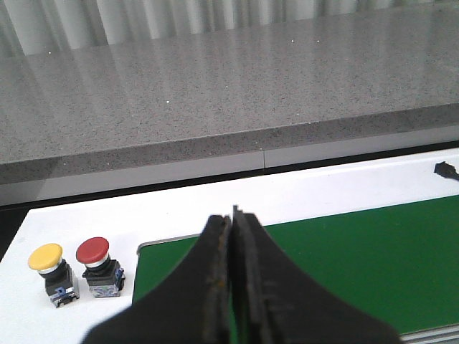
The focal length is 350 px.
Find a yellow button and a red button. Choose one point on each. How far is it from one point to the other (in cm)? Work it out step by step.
Yellow button: at (45, 257), depth ~ 41.8 cm
Red button: at (93, 250), depth ~ 42.0 cm
Offset in the image plane ~ 5.7 cm
Depth offset = 42.0 - 41.8 = 0.2 cm
Straight-line distance = sqrt(offset in the image plane**2 + depth offset**2) = sqrt(5.7**2 + 0.2**2) = 5.7 cm
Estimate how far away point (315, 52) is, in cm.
83.6
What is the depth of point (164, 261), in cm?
40.1
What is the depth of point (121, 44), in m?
1.093
